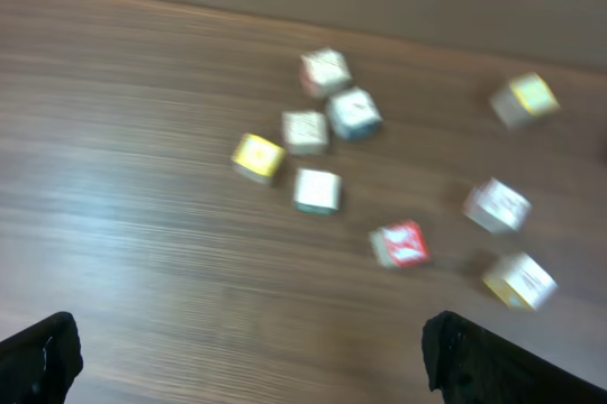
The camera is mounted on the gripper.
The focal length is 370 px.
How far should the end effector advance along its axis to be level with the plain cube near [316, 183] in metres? 0.217 meters
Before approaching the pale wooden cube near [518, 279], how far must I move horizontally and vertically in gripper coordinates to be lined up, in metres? 0.210 meters right / 0.111 meters down
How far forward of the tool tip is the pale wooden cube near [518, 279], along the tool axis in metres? 0.163 meters
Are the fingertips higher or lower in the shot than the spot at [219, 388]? Higher
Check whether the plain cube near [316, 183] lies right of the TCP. Yes
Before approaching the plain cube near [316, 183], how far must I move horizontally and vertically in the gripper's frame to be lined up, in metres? 0.050 meters right / 0.050 meters down
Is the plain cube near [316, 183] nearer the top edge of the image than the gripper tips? Yes
